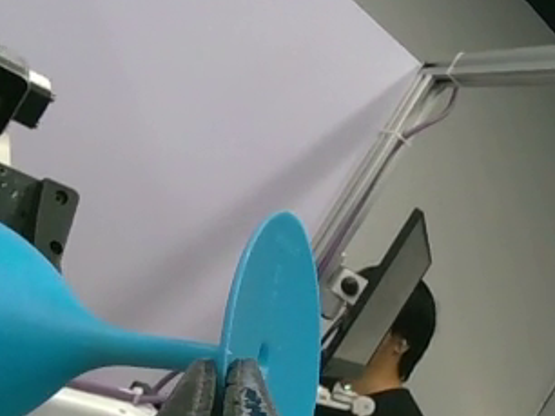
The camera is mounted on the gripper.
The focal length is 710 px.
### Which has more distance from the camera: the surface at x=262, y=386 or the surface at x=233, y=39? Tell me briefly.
It's the surface at x=233, y=39.

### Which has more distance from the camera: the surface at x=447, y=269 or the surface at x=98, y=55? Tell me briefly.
It's the surface at x=447, y=269.

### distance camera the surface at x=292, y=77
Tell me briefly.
It's about 85.0 cm away.

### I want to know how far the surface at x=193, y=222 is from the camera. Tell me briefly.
Close to 83.9 cm.

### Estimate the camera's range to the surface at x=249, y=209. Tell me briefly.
Depth: 86.4 cm.

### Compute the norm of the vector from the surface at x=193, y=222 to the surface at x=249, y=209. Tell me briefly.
roughly 7.2 cm

